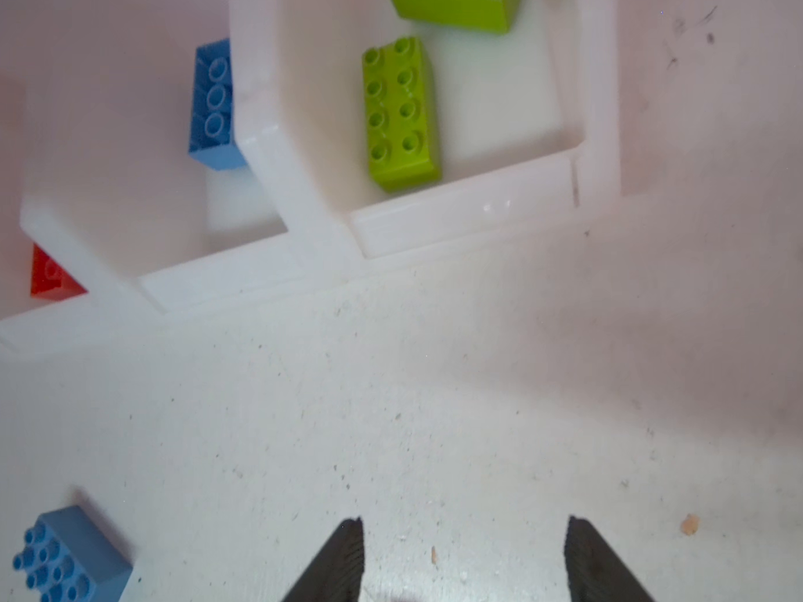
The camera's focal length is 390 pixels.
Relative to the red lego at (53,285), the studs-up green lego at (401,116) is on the right in the image.
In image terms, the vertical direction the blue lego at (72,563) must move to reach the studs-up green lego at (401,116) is up.
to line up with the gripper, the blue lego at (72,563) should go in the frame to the right.
